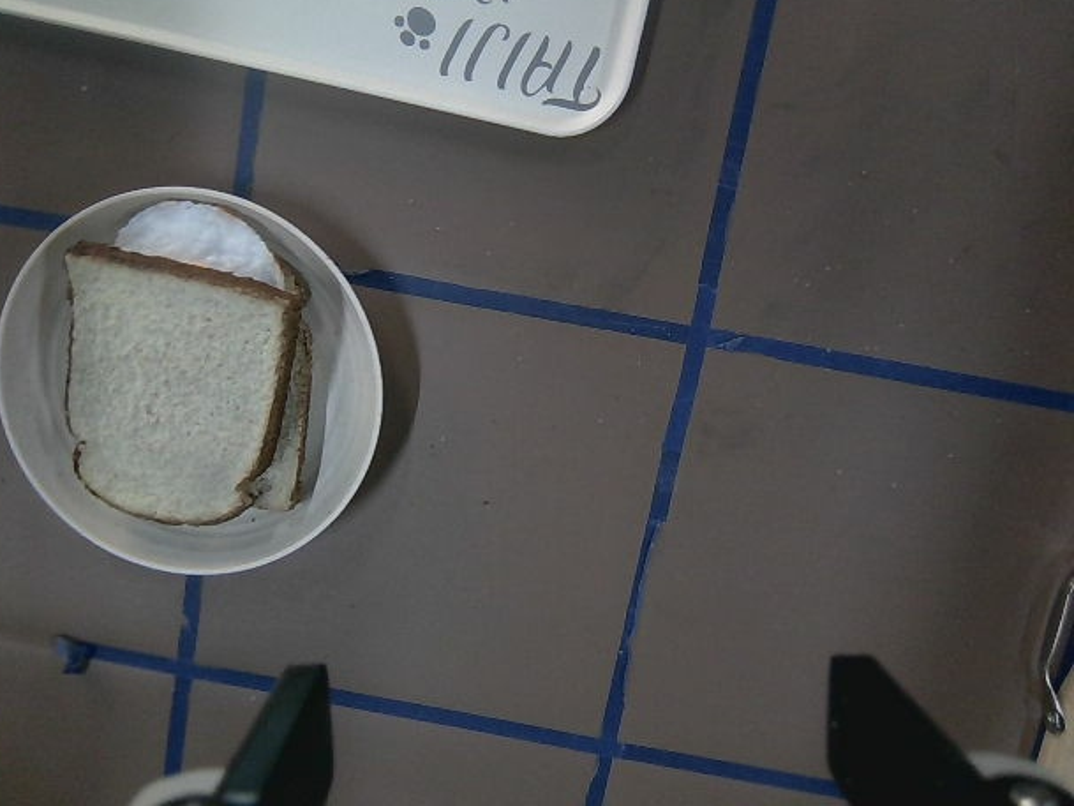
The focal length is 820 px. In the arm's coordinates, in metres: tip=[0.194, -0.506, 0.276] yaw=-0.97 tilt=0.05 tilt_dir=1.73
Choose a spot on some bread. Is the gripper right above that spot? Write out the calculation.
Bread: at (182, 348)
Where the gripper would land: (559, 443)
Gap right in the picture ≈ -0.180 m
Gap up in the picture ≈ 0.057 m
Picture right, in the arm's axes = (cos(yaw), sin(yaw)) = (cos(-0.97), sin(-0.97)) = (0.565, -0.825)
Picture up, in the arm's axes = (-sin(yaw), cos(yaw)) = (0.825, 0.565)
Move = gap right × picture right + gap up × picture up = -0.180 × (0.565, -0.825) + 0.057 × (0.825, 0.565) = (-0.055, 0.181) m
Target = tip + move = (0.194, -0.506) + (-0.055, 0.181) = (0.139, -0.325) m
Distance to move = √((-0.055)² + 0.181²) = 0.189 m
Lined up (within 0.02 m)? 0.189 ≥ 0.02, so no
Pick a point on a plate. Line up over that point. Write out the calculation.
Plate: at (346, 399)
Where the gripper would land: (559, 443)
Gap right in the picture ≈ -0.110 m
Gap up in the picture ≈ 0.027 m
Picture right, in the arm's axes = (cos(yaw), sin(yaw)) = (cos(-0.97), sin(-0.97)) = (0.565, -0.825)
Picture up, in the arm's axes = (-sin(yaw), cos(yaw)) = (0.825, 0.565)
Move = gap right × picture right + gap up × picture up = -0.110 × (0.565, -0.825) + 0.027 × (0.825, 0.565) = (-0.040, 0.106) m
Target = tip + move = (0.194, -0.506) + (-0.040, 0.106) = (0.154, -0.400) m
Distance to move = √((-0.040)² + 0.106²) = 0.113 m
Lined up before moving (within 0.02 m)? 0.113 ≥ 0.02, so no
